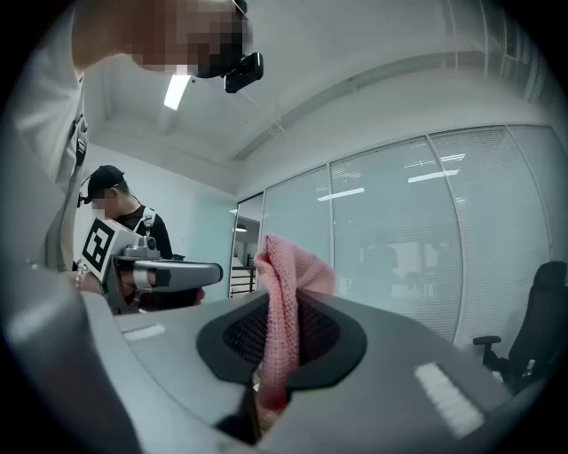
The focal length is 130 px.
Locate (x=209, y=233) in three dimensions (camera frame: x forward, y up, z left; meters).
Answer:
(2.288, -0.207, 1.395)

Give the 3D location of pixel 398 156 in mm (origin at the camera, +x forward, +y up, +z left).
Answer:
(947, 615, -1057)

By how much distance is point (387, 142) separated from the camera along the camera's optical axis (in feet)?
3.33

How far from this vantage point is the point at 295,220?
1613 mm

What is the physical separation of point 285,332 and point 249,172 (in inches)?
113.73

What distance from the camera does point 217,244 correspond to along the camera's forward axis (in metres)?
2.37

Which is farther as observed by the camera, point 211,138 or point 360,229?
point 211,138

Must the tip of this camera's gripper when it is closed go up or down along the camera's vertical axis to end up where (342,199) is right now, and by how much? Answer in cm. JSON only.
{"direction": "up", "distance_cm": 27.9}

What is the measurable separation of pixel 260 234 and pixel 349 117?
204.1cm

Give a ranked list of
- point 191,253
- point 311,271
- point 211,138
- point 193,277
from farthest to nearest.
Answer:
point 211,138
point 191,253
point 193,277
point 311,271

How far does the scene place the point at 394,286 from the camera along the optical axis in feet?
2.63

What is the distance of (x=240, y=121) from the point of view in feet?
6.83

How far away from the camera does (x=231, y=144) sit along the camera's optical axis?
2.48 meters

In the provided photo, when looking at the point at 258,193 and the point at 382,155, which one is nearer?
the point at 382,155

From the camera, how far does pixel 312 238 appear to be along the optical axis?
1.40 meters

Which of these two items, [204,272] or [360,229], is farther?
[360,229]

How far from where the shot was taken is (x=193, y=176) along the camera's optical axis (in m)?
2.18

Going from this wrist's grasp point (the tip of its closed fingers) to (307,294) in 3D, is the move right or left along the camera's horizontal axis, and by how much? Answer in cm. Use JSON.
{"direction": "right", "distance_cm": 2.3}

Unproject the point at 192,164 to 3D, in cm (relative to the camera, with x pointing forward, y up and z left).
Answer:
(217.1, 112.6, 180.1)

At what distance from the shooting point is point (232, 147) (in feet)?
8.10

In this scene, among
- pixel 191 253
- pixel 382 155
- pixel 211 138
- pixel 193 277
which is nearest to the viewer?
pixel 193 277

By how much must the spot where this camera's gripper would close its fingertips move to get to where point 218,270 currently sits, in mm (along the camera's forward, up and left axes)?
(52, -10, 80)

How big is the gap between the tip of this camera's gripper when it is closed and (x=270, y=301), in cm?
1.8

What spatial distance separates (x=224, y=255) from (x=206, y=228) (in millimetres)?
638

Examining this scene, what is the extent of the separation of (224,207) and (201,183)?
64.5 cm

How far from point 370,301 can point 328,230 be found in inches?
29.58

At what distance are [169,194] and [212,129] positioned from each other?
1.50 m
